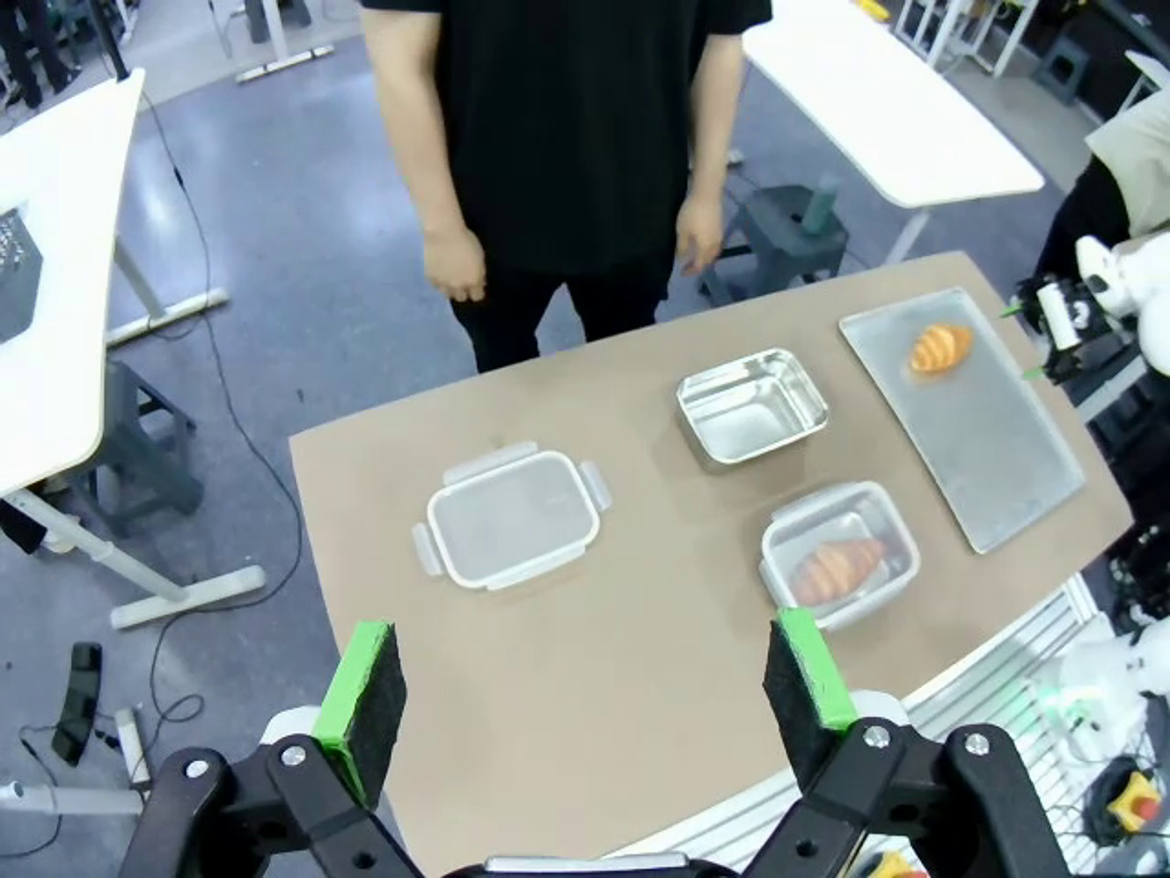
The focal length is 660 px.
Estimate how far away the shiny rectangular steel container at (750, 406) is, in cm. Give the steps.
True size ≈ 12.6 cm
Edges: (736, 361), (769, 450)
Size in the image = √((769 − 736)² + (450 − 361)²) = 95 px
Depth = focal length × true size ÷ size in the image = 660 × 12.6 ÷ 95 = 87.5 cm
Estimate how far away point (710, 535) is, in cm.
79.1
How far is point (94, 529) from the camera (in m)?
1.595
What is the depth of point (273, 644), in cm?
151.8
